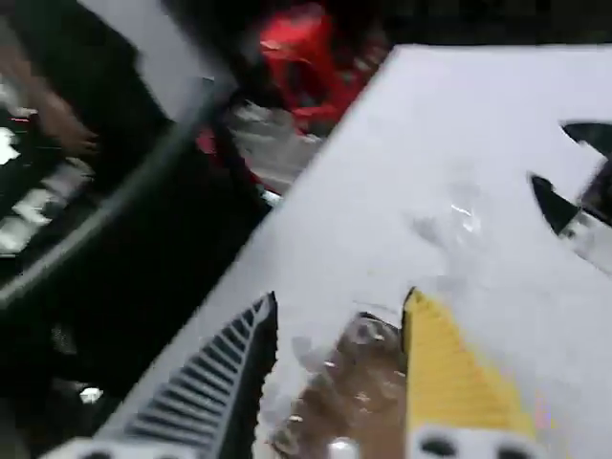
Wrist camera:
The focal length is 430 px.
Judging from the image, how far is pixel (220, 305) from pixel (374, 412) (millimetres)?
258 mm

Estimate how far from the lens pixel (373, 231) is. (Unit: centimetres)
55.5 cm

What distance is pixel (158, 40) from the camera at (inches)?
80.2 in

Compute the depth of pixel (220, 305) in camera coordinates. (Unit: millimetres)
578 mm

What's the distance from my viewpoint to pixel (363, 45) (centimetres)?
206.0 cm

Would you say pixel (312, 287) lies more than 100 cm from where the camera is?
no

